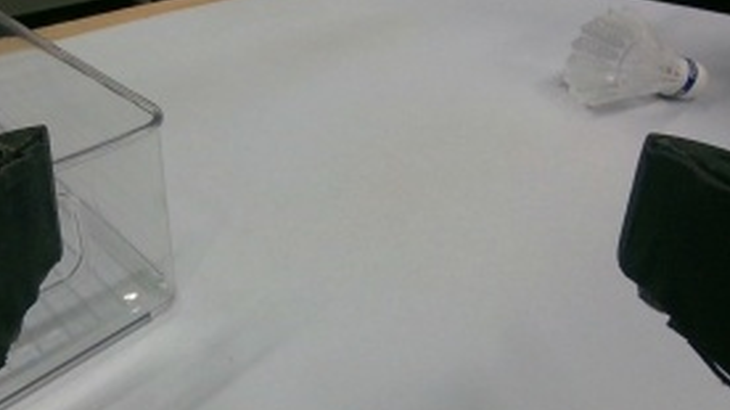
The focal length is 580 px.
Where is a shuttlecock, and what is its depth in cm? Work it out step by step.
Pixel: (622, 67)
Edges: (630, 11), (637, 95)
Size in the image = √((637 − 630)² + (95 − 11)²) = 84 px
Actual size ≈ 5.3 cm
Distance from the camera = focal length × actual size ÷ size in the image = 580 × 5.3 ÷ 84 = 36.6 cm
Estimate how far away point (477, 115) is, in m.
0.35
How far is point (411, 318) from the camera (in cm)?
21.1
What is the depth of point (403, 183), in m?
0.29
